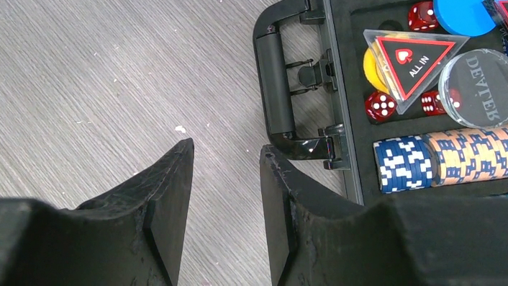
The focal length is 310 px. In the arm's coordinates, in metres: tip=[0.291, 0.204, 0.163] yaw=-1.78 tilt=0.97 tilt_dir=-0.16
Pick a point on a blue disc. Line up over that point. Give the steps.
Blue disc: pixel (461, 14)
Spot straight below the gripper: (240, 144)
Error right in the picture ≈ 0.168 m
Error up in the picture ≈ 0.097 m
Picture right, in the arm's axes = (cos(yaw), sin(yaw)) = (cos(-1.78), sin(-1.78)) = (-0.208, -0.978)
Picture up, in the arm's axes = (-sin(yaw), cos(yaw)) = (0.978, -0.208)
Move = error right * picture right + error up * picture up = 0.168 * (-0.208, -0.978) + 0.097 * (0.978, -0.208) = (0.060, -0.184) m
Goal = tip + move = (0.291, 0.204) + (0.060, -0.184) = (0.351, 0.020) m
Distance to move = sqrt(0.060^2 + (-0.184)^2) = 0.194 m
Already lined up (within 0.02 m)? 0.194 >= 0.02, so no
